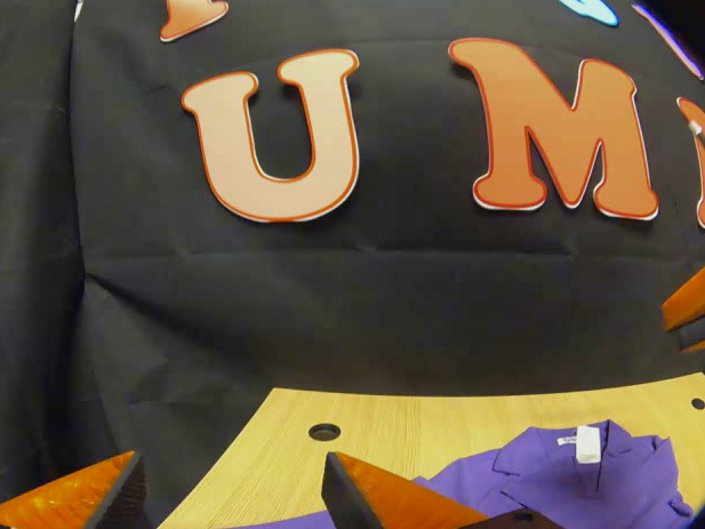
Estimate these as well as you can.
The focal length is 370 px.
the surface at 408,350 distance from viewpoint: 680 millimeters
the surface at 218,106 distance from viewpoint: 598 millimeters
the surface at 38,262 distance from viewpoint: 600 millimeters
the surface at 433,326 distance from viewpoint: 658 millimeters
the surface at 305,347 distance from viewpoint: 700 millimeters
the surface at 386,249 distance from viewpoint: 621 millimeters
